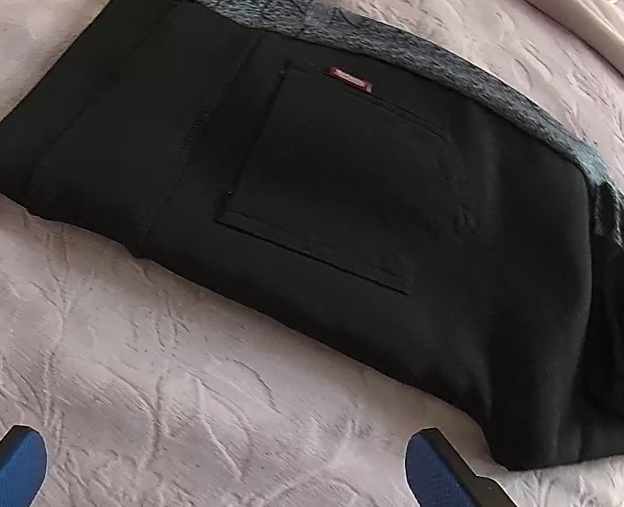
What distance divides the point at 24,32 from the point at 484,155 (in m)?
0.259

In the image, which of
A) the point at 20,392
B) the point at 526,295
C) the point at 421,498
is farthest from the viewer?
the point at 526,295

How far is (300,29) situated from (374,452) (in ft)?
0.702

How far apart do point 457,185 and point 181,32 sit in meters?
0.157

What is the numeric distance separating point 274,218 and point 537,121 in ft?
0.592

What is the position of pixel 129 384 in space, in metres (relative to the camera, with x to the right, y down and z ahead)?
(-0.070, 0.051, 0.152)

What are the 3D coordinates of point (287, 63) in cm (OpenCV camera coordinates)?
(-0.9, -9.5, 20.5)

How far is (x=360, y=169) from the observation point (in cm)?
19.6

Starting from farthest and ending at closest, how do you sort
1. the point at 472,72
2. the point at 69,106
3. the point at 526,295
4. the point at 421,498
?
the point at 472,72, the point at 526,295, the point at 69,106, the point at 421,498

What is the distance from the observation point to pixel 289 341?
176 millimetres

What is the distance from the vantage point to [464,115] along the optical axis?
22.5 centimetres

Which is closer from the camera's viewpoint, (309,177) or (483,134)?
(309,177)

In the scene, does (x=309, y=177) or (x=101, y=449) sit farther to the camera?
(x=309, y=177)

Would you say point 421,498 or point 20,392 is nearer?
point 421,498

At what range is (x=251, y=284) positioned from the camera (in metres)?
0.167

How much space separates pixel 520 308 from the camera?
19.9 cm

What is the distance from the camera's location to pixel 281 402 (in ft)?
0.555

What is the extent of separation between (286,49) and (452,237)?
0.123 meters

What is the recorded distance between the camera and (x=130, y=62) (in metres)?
0.182

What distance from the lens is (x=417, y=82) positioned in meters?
0.224

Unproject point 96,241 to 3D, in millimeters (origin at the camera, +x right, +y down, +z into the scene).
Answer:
(-88, -6, 164)

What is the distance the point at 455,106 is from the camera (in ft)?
0.738

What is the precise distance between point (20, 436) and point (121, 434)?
7.1cm
